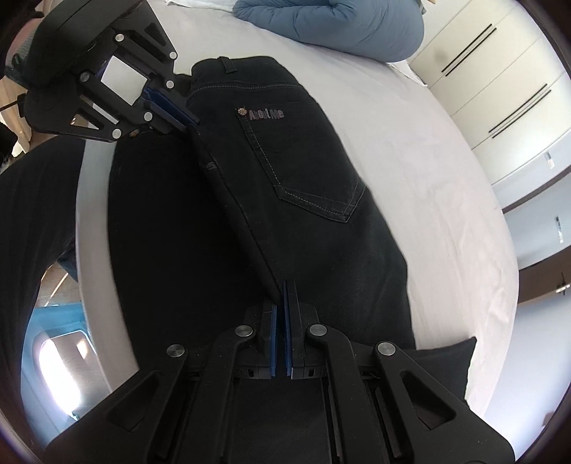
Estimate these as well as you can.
The spot at (324,84) sits 433 mm from the camera.
The spot at (419,336) appears at a camera distance of 280 mm.
Measured from the camera, the spot at (394,221) is 345 mm away.
From the camera's viewpoint, the closer of the spot at (388,115) and the spot at (221,347) is the spot at (221,347).
Relative to the camera, the spot at (317,360) sits at a depth of 69 mm.
